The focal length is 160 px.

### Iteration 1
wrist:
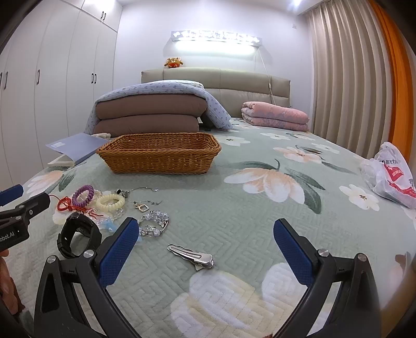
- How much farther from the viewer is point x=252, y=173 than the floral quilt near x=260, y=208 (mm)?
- around 122 millimeters

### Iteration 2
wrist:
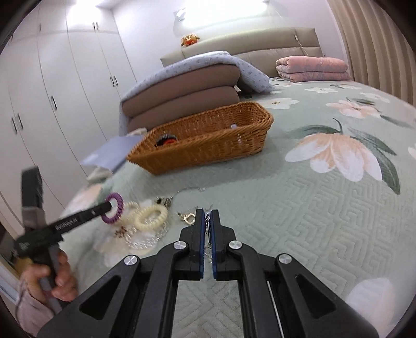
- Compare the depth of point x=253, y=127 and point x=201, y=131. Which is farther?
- point x=201, y=131
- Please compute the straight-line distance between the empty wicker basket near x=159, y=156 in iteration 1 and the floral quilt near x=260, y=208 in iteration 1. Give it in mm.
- around 218 millimeters
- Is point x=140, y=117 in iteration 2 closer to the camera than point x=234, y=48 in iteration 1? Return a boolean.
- true
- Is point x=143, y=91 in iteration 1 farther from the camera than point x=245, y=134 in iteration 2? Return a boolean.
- true
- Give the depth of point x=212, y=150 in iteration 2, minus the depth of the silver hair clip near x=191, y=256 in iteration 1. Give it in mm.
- 115 millimeters
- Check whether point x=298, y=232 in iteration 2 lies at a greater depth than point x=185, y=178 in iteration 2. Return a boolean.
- false
